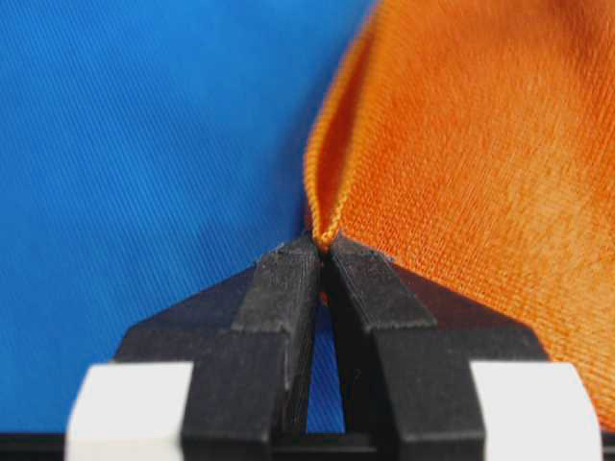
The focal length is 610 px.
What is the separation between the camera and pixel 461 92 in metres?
0.186

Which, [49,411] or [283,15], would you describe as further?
[283,15]

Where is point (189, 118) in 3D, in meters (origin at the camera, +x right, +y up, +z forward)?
(-0.033, 0.033, 0.186)

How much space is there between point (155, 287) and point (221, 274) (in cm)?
1.9

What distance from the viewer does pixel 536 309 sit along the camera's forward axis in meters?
0.167

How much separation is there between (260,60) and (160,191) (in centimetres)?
5.3

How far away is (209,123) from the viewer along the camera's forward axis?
185 mm

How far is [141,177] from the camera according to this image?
18.0 centimetres

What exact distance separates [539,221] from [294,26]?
9.6 centimetres

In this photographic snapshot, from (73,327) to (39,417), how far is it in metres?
0.024

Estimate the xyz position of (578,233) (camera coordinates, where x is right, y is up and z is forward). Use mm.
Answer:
(80, -2, 173)

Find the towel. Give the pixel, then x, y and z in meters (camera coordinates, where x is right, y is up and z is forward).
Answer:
[480, 173], at (0.054, 0.016, 0.178)

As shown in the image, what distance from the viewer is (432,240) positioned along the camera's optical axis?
173 millimetres

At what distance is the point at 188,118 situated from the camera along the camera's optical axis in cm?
18.6

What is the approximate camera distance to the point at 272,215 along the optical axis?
176 mm

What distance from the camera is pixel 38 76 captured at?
7.63 inches
